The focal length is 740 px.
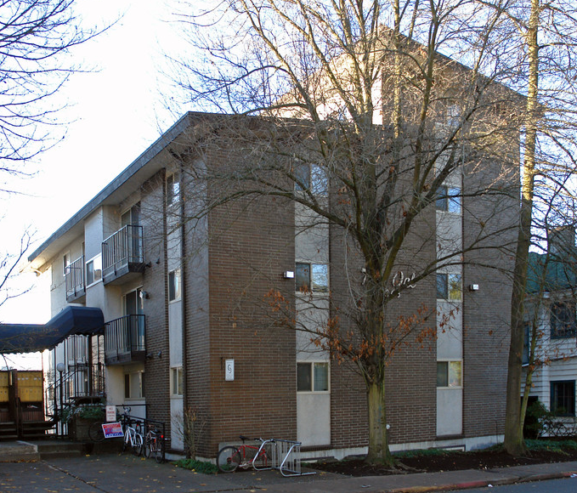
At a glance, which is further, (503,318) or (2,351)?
(503,318)

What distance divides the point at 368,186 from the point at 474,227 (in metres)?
6.76

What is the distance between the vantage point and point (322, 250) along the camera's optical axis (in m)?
19.2

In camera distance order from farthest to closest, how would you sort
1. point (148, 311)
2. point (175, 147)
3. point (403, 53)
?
point (148, 311), point (175, 147), point (403, 53)

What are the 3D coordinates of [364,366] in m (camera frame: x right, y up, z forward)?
(1.71, -2.69, 16.51)

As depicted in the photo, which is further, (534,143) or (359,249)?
(359,249)

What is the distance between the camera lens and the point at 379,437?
16.7 m

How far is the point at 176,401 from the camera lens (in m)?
19.3

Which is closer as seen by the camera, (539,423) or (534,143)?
(534,143)

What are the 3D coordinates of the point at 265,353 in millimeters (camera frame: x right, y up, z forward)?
(-558, -2594, 17988)

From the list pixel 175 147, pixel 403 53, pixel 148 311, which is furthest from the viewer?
pixel 148 311

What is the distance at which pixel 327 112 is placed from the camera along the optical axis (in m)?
16.3

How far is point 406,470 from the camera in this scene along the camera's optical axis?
16.5 meters

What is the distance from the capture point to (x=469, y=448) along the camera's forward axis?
20927mm

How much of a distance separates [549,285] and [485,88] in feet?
17.3

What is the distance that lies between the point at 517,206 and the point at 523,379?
41.7ft

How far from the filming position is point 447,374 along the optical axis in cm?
2093

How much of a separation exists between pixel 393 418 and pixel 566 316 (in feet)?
21.2

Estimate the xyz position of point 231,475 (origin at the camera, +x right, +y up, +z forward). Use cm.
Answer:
(-122, -489, 1581)

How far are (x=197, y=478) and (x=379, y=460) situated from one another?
4106 mm

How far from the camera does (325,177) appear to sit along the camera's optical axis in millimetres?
15613

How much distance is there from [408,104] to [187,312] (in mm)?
7546

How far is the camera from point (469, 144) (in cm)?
1442
